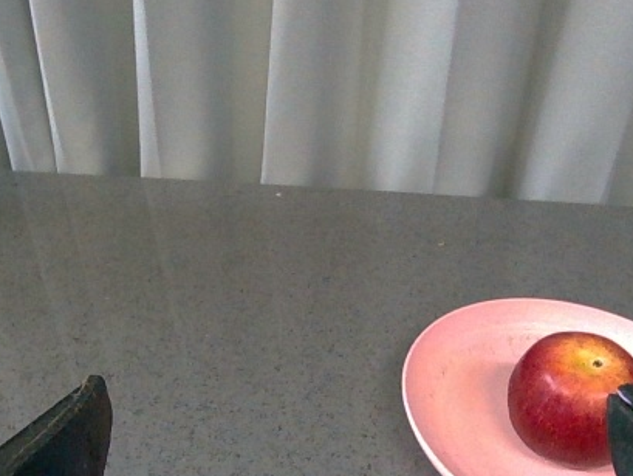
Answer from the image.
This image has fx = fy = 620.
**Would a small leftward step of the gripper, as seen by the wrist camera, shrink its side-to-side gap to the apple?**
no

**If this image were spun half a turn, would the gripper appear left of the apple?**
no

